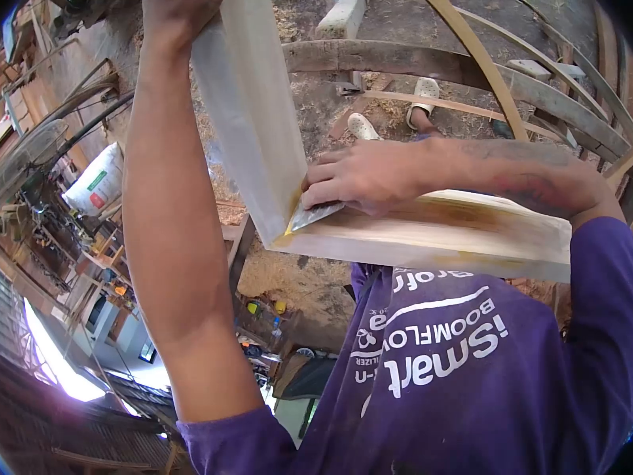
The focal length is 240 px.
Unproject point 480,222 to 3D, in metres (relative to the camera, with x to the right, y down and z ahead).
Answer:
(0.225, -0.021, 0.279)

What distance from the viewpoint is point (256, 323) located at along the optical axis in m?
2.154

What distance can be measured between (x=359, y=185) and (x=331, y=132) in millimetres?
1073

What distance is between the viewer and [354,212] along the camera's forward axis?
0.324m

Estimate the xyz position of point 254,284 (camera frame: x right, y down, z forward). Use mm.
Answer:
(-612, 465, 2332)

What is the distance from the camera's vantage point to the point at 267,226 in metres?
0.323

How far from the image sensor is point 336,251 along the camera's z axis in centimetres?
33.5

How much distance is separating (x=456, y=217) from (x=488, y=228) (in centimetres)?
5.0

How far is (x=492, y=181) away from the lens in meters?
0.193

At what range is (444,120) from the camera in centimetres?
98.0

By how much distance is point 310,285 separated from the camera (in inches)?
99.50

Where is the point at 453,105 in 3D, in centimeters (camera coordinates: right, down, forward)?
(47.7, -45.7, 65.5)

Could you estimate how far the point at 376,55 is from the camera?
255 millimetres

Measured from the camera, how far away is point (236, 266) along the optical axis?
5.595ft

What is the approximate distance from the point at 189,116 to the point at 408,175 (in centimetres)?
20.8

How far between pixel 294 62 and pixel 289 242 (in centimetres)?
26.8
